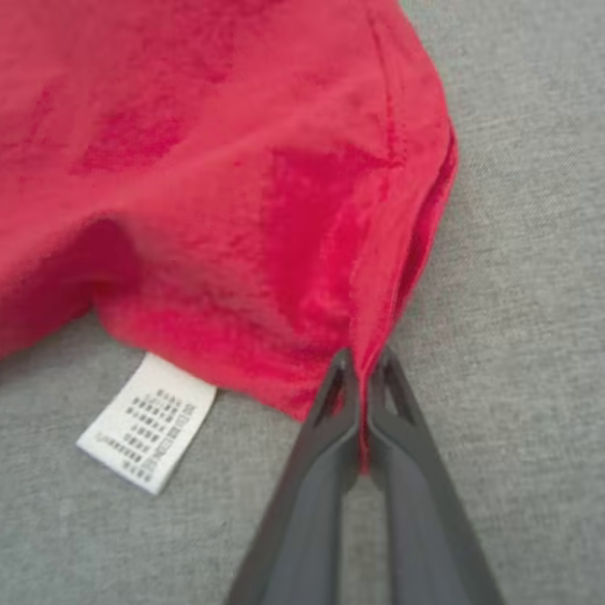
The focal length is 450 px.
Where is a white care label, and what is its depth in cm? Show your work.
Position in the image: (147, 422)
Opposite edges: (115, 472), (180, 369)
Apparent size = √((180 - 115)² + (472 - 369)²) = 122 px
True size ≈ 2.9 cm
Depth = focal length × true size / apparent size = 450 × 2.9 / 122 = 10.7 cm
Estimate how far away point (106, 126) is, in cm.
15.4
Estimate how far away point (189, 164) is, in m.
0.12
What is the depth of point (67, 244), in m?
0.12
